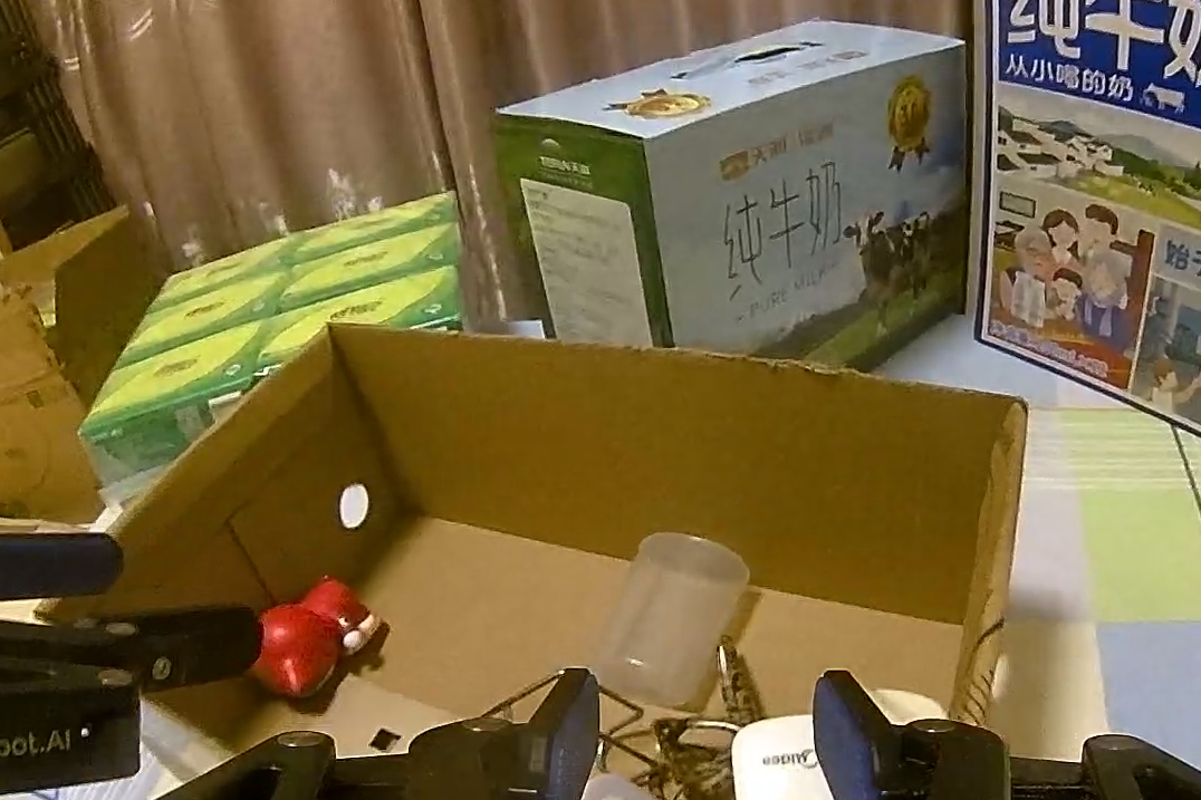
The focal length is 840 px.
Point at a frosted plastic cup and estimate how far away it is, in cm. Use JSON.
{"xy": [680, 596], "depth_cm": 37.2}
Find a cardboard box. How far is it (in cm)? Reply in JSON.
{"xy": [766, 193], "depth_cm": 39.5}
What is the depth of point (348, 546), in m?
0.428
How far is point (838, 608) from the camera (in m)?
0.384
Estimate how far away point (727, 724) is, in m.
0.334
